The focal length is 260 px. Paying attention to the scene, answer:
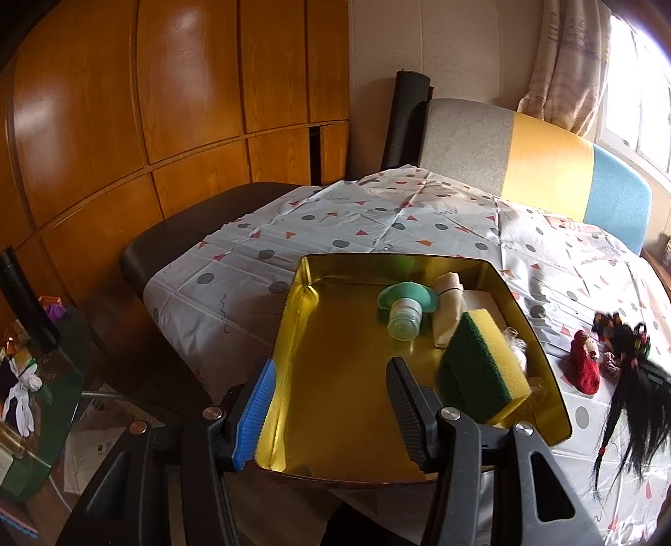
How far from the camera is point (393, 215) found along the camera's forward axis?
574 millimetres

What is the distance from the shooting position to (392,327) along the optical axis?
0.279 metres

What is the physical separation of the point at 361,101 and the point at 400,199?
0.993m

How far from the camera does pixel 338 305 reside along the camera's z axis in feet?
1.141

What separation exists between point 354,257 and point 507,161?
2.972 feet

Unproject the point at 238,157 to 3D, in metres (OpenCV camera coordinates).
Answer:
(-0.350, -0.430, 0.857)

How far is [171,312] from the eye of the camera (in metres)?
0.349

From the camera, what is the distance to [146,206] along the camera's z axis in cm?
61.6

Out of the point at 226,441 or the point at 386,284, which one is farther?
the point at 386,284

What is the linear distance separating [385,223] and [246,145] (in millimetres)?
654

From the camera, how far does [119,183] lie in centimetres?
51.5

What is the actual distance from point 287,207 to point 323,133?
0.760 m

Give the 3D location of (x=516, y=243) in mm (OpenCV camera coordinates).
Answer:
(423, -77, 512)

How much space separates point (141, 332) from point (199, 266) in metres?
0.536

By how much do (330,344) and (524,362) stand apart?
221 mm

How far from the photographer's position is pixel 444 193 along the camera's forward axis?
69.1cm

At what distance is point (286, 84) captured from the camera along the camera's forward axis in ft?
2.906

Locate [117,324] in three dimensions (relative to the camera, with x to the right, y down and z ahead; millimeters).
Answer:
(-691, 148, 611)

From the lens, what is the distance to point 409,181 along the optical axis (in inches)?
32.43

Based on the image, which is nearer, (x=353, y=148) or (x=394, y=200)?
(x=394, y=200)

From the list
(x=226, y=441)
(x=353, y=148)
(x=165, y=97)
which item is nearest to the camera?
(x=226, y=441)

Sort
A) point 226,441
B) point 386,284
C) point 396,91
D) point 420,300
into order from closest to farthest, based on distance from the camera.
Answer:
point 226,441 < point 420,300 < point 386,284 < point 396,91

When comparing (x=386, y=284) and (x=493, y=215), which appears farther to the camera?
(x=493, y=215)
